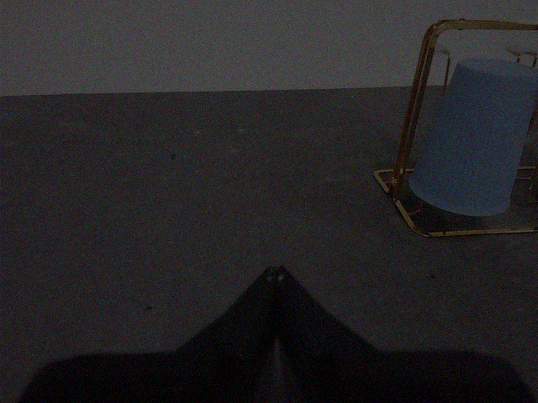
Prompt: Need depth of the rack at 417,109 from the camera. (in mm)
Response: 355 millimetres

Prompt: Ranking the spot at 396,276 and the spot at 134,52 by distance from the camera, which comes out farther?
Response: the spot at 134,52

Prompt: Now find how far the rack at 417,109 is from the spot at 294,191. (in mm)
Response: 148 millimetres

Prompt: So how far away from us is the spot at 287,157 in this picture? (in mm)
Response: 483 millimetres

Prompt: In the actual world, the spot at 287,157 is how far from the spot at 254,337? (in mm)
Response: 407 millimetres

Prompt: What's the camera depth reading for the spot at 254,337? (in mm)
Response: 86 millimetres

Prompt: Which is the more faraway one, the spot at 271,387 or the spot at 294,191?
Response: the spot at 294,191

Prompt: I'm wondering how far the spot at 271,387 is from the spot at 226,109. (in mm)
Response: 491 millimetres

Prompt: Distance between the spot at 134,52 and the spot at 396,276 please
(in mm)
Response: 578 millimetres

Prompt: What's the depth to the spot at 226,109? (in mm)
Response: 628 millimetres

